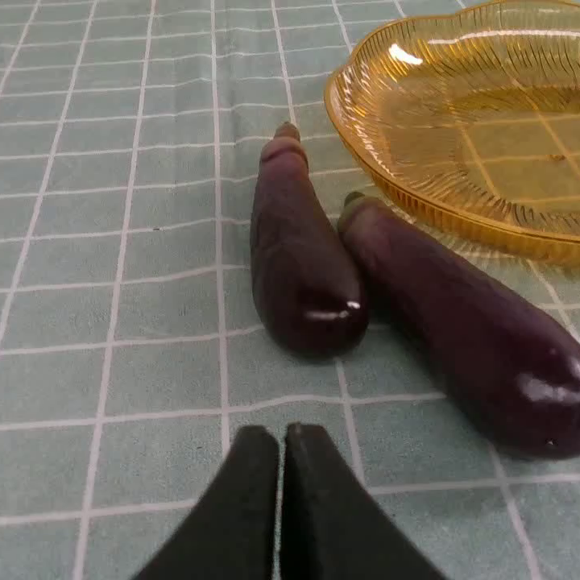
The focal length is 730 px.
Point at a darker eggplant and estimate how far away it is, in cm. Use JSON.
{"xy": [528, 385], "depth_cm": 22.7}
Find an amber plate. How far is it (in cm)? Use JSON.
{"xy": [557, 126], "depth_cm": 40.7}
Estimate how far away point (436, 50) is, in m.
0.432
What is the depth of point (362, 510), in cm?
8.8
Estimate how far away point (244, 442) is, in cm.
11.0
